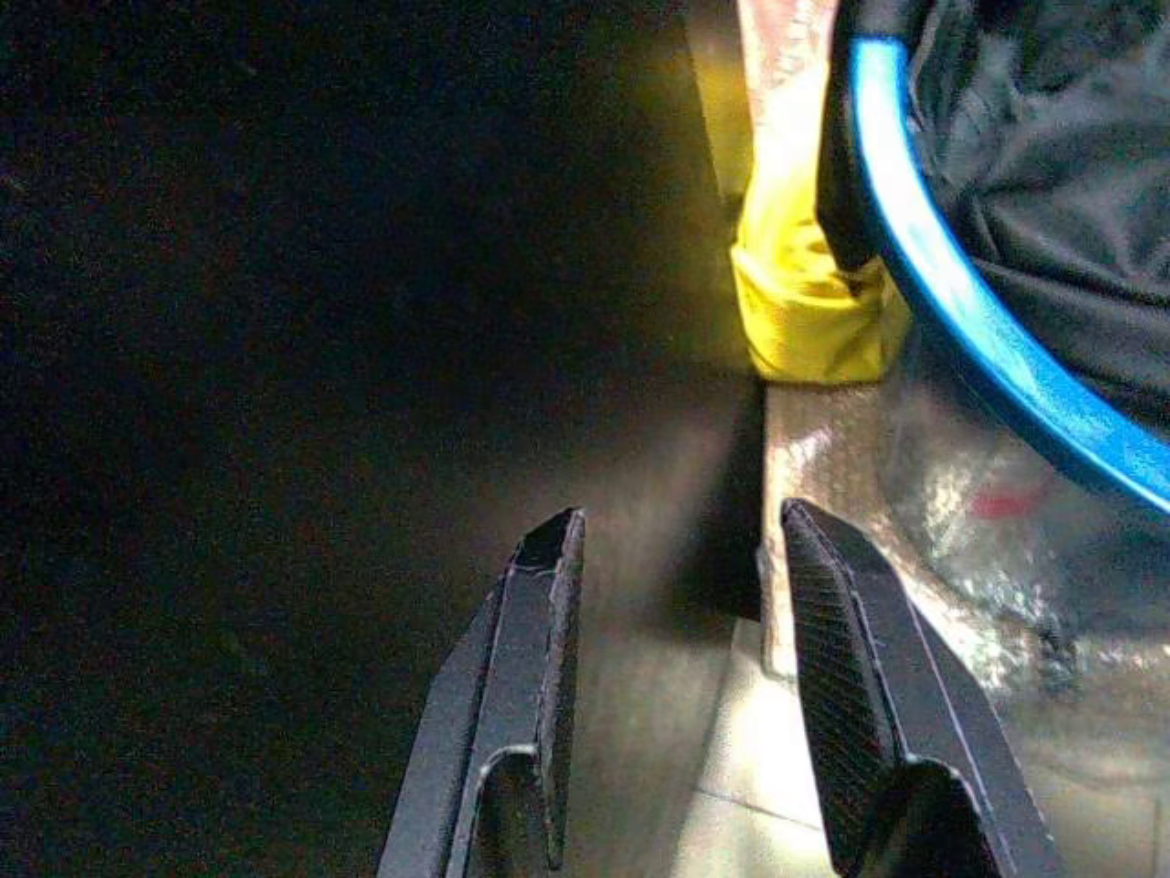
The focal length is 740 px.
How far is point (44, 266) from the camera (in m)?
0.09
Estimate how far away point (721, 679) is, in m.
0.66
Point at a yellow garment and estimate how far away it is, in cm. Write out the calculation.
Position in the image: (823, 324)
Endpoints: (764, 133), (846, 381)
Size in pixels = √((846 − 764)² + (381 − 133)²) = 261 px
True size ≈ 17.2 cm
Distance from the camera = focal length × true size / size in pixels = 740 × 17.2 / 261 = 48.8 cm
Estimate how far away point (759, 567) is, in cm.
54.9
